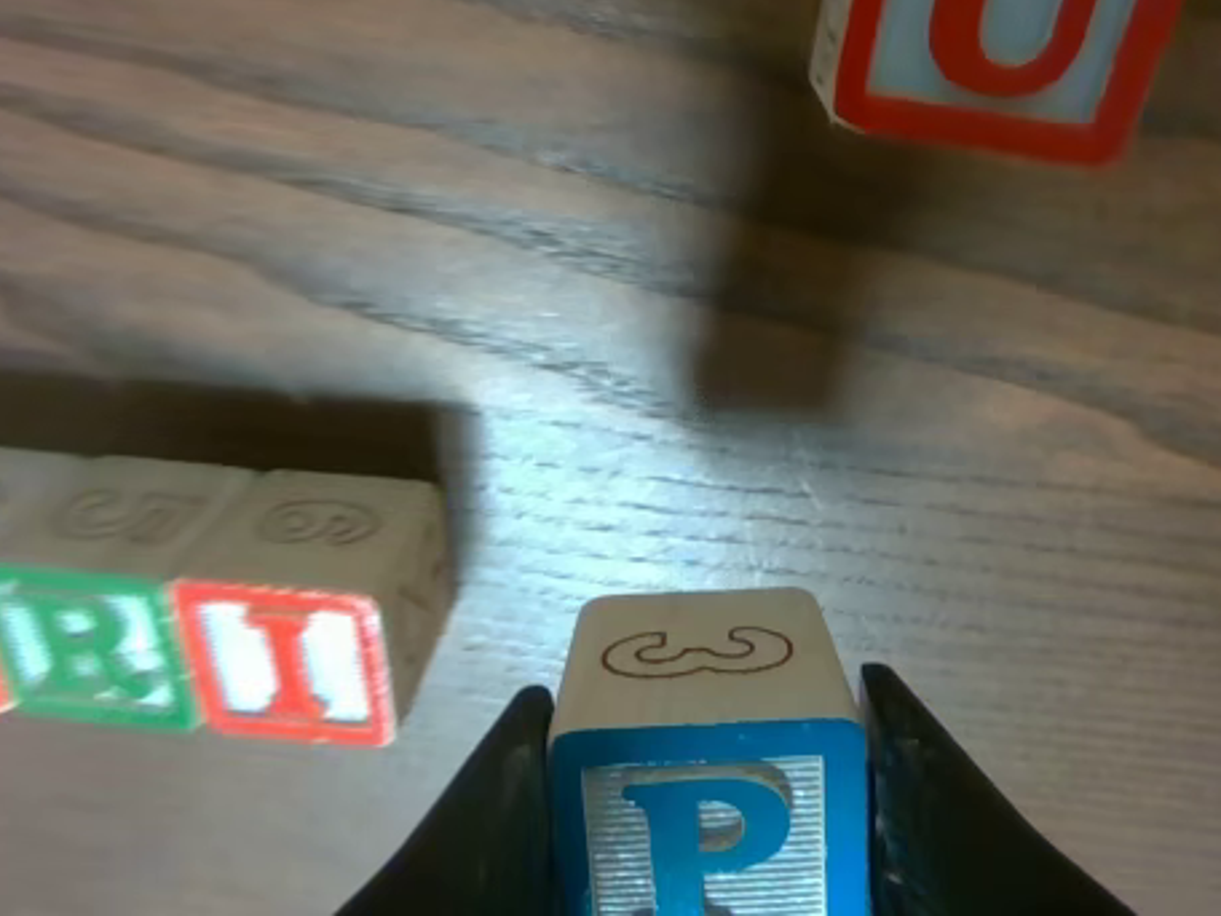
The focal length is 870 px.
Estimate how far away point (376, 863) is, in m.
0.20
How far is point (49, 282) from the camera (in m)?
0.13
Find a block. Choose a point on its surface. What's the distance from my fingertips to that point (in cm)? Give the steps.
Where the fingertips would meet: at (683, 749), depth ≈ 9.5 cm
Block: at (708, 737), depth ≈ 8.1 cm
Ahead = object depth - fingertip depth = 8.1 - 9.5 = -1.4 cm
Right of the fingertips ≈ 0.2 cm
Down from the fingertips ≈ -0.6 cm
Distance = √(ahead² + right² + down²) = √((-1.4)² + 0.2² + (-0.6)²) = 1.5 cm
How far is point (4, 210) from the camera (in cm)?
12.7
